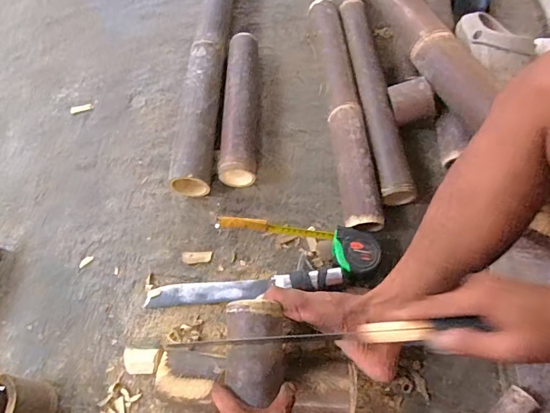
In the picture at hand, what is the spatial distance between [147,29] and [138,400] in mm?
816

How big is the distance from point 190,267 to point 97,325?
17.8 centimetres

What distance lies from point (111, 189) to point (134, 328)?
0.915ft

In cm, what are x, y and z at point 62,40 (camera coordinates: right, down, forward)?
(-51.7, -40.3, 94.7)

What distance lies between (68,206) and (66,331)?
0.237 metres

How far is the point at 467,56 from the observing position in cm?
70.0

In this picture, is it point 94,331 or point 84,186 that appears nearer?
point 94,331

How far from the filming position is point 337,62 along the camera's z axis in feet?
2.593

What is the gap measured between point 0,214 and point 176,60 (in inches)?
19.03

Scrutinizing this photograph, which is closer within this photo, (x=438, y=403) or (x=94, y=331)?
(x=438, y=403)

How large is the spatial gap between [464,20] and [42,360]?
0.982 metres

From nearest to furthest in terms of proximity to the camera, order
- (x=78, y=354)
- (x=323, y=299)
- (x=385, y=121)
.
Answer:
1. (x=323, y=299)
2. (x=78, y=354)
3. (x=385, y=121)

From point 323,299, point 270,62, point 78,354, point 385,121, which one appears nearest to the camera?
point 323,299

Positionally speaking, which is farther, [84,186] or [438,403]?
[84,186]

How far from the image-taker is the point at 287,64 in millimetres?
881

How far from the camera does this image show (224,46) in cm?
84.2

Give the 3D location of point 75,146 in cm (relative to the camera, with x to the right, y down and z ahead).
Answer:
(-41.6, -12.6, 81.3)

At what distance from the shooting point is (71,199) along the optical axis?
75.7 centimetres

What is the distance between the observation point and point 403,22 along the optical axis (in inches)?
31.10

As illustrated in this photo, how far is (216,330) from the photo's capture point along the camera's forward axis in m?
0.634

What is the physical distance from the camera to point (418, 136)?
0.755 meters

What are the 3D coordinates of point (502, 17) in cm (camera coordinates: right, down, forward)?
(50.6, -41.9, 89.5)

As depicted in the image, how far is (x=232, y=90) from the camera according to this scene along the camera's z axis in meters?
0.775
